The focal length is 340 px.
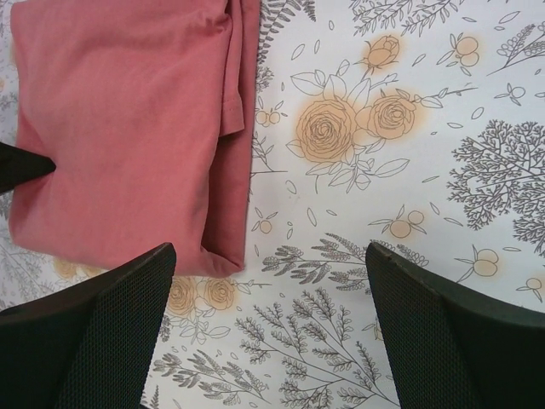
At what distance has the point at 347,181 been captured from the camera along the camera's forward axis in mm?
211

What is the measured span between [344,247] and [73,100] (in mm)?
249

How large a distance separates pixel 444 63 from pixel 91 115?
25.5 centimetres

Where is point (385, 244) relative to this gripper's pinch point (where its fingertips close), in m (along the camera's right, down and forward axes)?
(0.069, 0.003, 0.052)

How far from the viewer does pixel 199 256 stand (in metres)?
0.212

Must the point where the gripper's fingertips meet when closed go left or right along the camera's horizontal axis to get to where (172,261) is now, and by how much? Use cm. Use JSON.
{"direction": "left", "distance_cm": 4.2}

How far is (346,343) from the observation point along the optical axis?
0.698ft

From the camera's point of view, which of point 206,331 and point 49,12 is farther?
point 49,12

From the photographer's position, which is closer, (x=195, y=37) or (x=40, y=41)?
(x=195, y=37)

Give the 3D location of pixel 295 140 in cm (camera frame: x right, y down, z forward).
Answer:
(1.5, -4.6, 22.6)

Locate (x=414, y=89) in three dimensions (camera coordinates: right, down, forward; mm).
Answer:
(82, -69, 193)

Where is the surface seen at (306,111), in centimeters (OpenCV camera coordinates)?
(2.3, -6.4, 22.2)

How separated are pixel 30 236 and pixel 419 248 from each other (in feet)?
1.121

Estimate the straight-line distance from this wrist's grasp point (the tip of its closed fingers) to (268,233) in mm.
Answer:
86

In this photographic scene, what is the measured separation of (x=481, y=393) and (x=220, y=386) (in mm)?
228

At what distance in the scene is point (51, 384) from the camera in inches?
2.68

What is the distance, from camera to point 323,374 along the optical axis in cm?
22.0

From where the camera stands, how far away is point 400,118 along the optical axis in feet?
0.644

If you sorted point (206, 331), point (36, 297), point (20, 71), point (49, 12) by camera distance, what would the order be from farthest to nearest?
point (36, 297) > point (20, 71) > point (49, 12) > point (206, 331)

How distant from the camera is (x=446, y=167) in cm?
18.6

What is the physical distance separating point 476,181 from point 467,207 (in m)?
0.015

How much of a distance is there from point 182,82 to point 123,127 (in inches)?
2.34

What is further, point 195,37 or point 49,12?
point 49,12

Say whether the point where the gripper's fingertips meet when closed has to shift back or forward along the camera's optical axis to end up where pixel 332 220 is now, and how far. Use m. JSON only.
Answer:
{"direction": "forward", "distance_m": 0.066}

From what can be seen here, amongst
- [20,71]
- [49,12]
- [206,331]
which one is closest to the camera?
[206,331]

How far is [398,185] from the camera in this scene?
0.198 meters

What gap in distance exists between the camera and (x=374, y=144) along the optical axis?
8.00 inches
